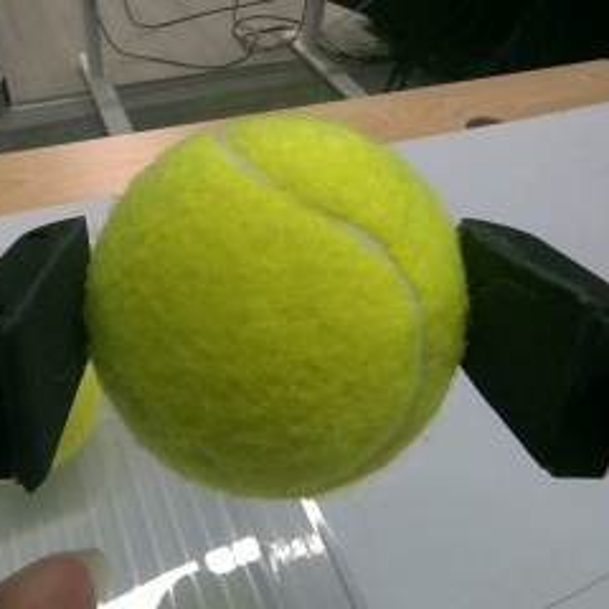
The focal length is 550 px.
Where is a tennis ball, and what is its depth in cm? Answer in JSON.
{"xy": [277, 290], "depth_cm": 8.1}
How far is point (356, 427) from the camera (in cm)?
8.6
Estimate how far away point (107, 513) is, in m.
0.227
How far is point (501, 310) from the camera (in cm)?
9.3
